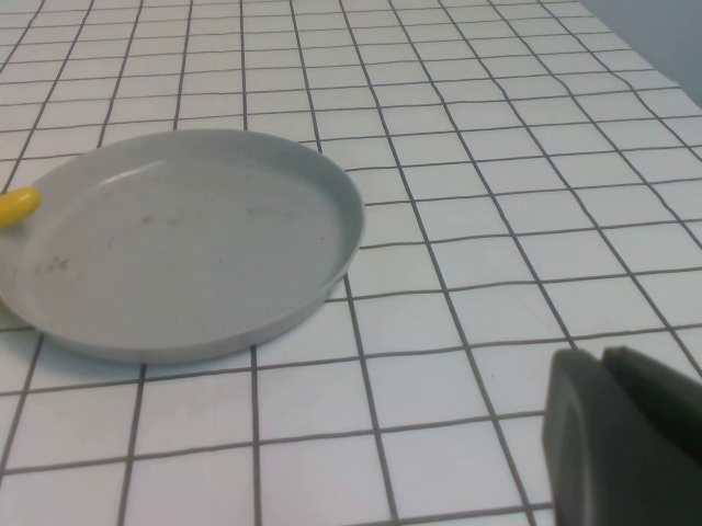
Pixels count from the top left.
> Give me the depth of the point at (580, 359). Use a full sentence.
From where the picture was taken, the point at (580, 359) is about 10.9 centimeters away.
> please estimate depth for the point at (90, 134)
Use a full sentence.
The z-distance from the camera to the point at (90, 134) is 46.9 centimeters.
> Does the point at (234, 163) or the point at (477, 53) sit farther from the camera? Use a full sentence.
Of the two, the point at (234, 163) and the point at (477, 53), the farther is the point at (477, 53).
